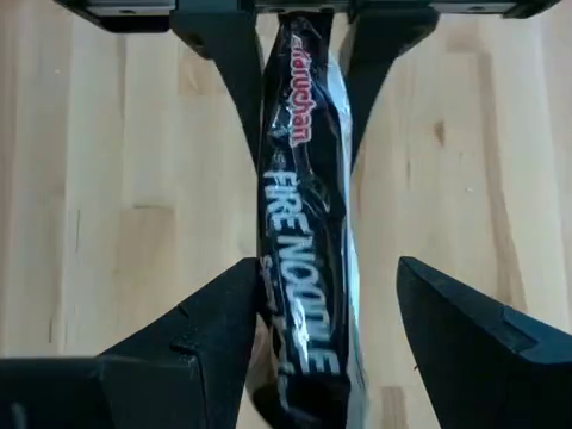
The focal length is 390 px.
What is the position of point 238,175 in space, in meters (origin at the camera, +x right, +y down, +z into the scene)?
(-0.037, -0.031, 0.312)

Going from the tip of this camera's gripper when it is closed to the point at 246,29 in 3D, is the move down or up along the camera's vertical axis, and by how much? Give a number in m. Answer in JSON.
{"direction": "up", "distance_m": 0.083}

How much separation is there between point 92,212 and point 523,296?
345 millimetres

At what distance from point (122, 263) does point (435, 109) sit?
280mm

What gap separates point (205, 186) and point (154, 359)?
10.29 inches

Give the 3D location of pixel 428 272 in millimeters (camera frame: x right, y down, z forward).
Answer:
(34, 14, 92)

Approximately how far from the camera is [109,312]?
303 mm

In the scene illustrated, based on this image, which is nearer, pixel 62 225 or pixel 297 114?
pixel 297 114

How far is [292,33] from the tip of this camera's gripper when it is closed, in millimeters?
77

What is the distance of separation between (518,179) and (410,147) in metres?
0.091

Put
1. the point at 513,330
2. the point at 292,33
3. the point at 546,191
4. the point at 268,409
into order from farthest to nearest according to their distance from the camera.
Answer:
the point at 546,191 > the point at 292,33 > the point at 268,409 > the point at 513,330

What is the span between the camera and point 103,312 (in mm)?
303

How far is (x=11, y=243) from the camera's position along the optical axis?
12.31 inches

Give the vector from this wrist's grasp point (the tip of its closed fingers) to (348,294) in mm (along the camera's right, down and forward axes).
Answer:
(1, 2, -14)

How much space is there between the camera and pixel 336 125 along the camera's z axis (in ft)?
0.363

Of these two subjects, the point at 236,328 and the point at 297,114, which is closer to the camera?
the point at 236,328

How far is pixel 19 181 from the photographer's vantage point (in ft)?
1.045

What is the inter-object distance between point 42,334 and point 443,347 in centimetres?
32.1

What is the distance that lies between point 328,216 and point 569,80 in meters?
0.327

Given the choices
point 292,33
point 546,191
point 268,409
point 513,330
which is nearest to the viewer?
point 513,330

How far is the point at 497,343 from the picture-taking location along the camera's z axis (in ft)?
0.197

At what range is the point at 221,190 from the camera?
311 millimetres

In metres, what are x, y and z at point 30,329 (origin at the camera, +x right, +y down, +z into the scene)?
(-0.197, 0.089, 0.304)

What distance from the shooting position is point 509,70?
0.313m

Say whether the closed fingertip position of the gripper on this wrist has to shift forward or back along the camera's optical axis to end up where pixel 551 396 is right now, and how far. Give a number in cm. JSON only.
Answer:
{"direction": "back", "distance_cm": 5.9}

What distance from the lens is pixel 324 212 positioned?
101mm
